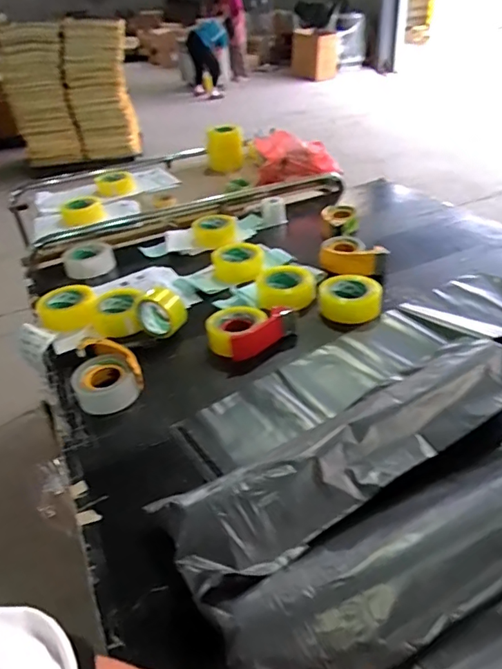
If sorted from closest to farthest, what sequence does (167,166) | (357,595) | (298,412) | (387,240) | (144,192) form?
1. (357,595)
2. (298,412)
3. (387,240)
4. (144,192)
5. (167,166)

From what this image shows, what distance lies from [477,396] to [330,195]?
3.496 feet

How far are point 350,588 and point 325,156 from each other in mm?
1444

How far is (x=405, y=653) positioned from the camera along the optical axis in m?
0.50

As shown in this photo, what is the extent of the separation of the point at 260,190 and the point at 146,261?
0.44m

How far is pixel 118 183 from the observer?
4.860ft

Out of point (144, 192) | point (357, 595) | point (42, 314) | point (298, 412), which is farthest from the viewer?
point (144, 192)

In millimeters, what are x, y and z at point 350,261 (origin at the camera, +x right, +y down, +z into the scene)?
(242, -180, 1210)

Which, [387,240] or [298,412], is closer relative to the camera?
[298,412]

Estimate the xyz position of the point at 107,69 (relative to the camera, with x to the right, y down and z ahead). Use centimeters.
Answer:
(-69.6, -128.8, 239.6)

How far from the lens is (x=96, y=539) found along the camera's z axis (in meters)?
0.67

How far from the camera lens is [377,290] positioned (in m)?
1.05

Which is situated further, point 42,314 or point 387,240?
point 387,240

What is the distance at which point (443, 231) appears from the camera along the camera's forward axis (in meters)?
1.37

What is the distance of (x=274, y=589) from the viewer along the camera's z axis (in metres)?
0.54

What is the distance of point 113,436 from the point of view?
32.14 inches

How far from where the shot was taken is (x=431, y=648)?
1.647ft

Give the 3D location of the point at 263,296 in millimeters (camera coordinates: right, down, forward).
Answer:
(28, -87, 1127)

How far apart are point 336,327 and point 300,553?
560 millimetres

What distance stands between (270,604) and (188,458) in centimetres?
28.4

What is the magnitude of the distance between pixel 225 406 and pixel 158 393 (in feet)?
0.42

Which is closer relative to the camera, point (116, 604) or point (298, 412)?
point (116, 604)

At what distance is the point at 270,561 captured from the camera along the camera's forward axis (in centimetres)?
57.1
